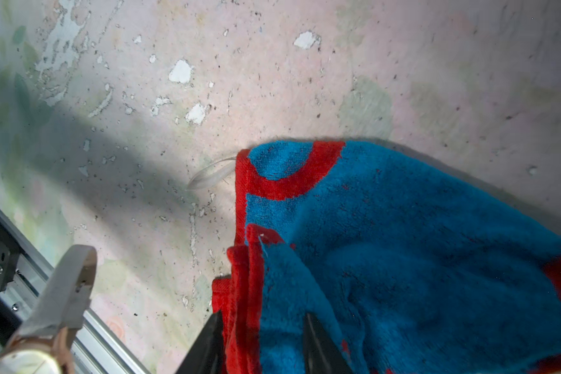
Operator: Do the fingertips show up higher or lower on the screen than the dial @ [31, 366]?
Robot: In the image, the fingertips appear higher than the dial @ [31, 366].
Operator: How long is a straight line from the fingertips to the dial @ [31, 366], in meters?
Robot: It's 0.09 meters.
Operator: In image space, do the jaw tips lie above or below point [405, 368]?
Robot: In the picture, the jaw tips are above point [405, 368].
